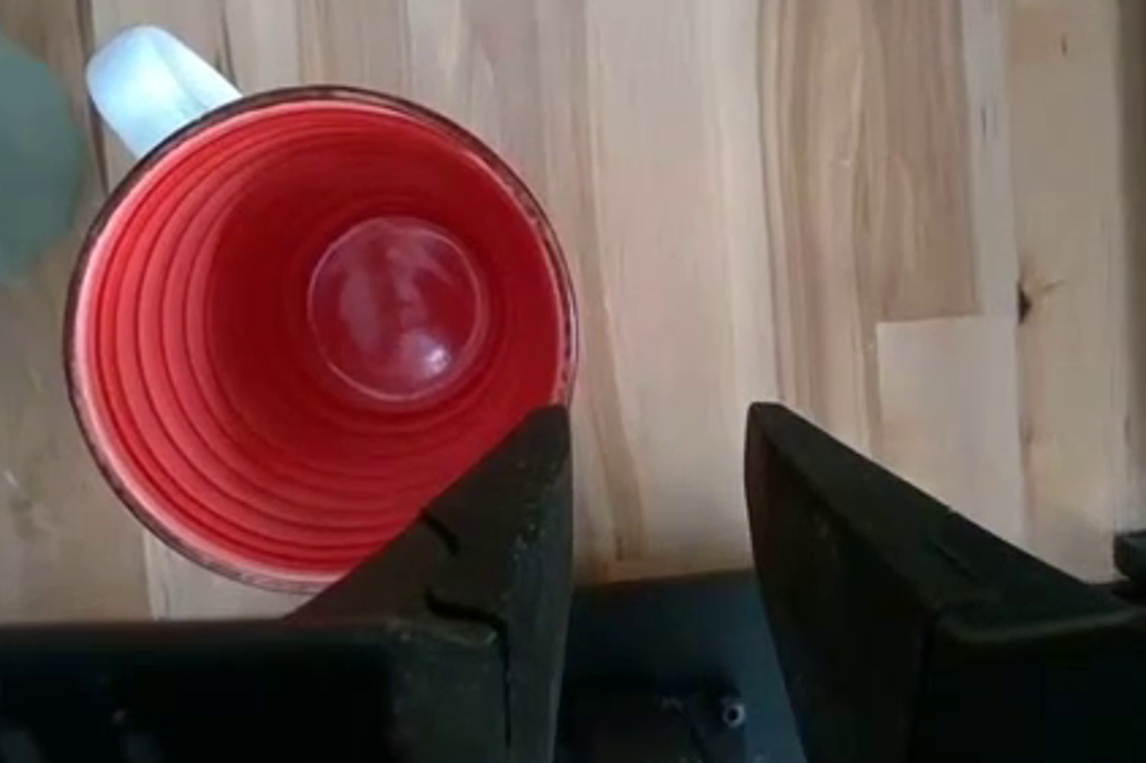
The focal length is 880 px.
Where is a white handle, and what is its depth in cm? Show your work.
Pixel: (156, 82)
Opposite edges: (98, 113), (196, 55)
Apparent span = √((196 − 98)² + (113 − 55)²) = 114 px
True span ≈ 2.1 cm
Distance from the camera = focal length × true span / apparent span = 880 × 2.1 / 114 = 16.2 cm
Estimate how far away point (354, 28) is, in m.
0.249
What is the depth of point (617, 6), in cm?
25.4
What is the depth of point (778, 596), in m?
0.092
